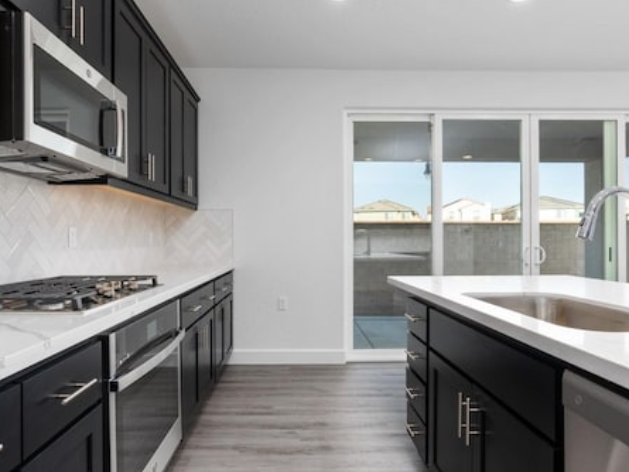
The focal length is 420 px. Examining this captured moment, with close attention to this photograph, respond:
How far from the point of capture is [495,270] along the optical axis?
12.9 ft

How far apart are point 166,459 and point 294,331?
1.98 metres

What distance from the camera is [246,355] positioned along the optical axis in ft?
11.9

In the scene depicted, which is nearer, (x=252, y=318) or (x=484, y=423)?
(x=484, y=423)

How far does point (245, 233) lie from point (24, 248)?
77.8 inches

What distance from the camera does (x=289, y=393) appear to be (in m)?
2.94

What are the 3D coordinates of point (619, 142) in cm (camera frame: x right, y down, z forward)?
(278, -86, 389)

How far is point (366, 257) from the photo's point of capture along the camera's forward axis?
3.92 meters

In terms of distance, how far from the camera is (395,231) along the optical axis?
3917mm

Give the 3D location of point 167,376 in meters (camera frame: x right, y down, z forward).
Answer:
(-0.62, 0.59, 1.74)

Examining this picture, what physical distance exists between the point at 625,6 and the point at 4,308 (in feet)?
12.3

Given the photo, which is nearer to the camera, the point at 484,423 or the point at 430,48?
the point at 484,423

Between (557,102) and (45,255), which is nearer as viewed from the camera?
(45,255)

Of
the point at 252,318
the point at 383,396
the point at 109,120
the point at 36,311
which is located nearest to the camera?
the point at 36,311

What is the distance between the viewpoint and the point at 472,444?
1324 millimetres

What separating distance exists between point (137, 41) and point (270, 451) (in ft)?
7.40

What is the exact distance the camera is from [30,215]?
6.13ft

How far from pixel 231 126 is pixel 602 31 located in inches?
116

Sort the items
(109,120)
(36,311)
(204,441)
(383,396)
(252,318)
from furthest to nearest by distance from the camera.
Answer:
(252,318) > (383,396) > (204,441) > (109,120) > (36,311)

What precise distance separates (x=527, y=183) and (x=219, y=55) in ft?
9.65

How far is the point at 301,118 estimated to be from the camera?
3.69m

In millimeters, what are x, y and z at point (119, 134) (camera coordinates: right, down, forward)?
(-862, -446, 1810)

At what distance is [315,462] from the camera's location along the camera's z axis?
202 cm
